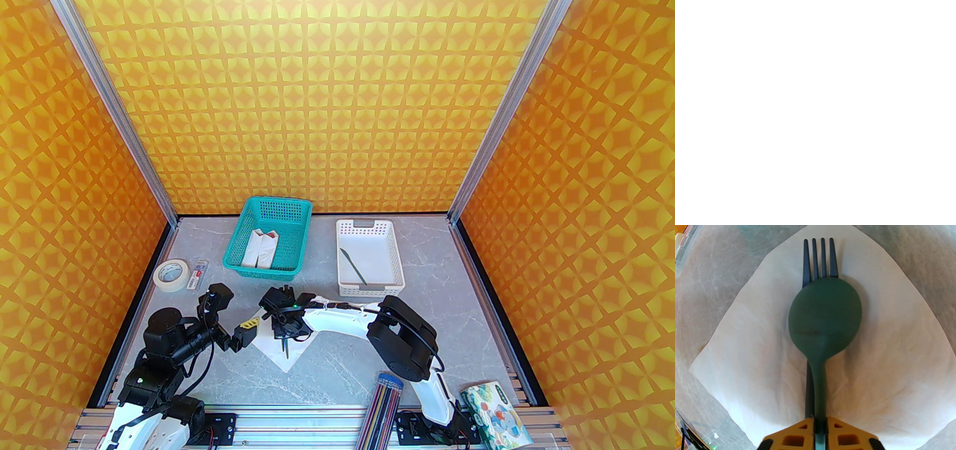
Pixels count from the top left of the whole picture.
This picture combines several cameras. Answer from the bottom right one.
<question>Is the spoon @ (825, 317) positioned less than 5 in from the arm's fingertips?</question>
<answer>yes</answer>
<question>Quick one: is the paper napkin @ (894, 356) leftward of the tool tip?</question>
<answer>no</answer>
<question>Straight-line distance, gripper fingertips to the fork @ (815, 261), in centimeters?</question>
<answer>roughly 10.3 cm</answer>
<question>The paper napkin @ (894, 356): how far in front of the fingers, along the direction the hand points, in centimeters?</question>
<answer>roughly 1.1 cm</answer>
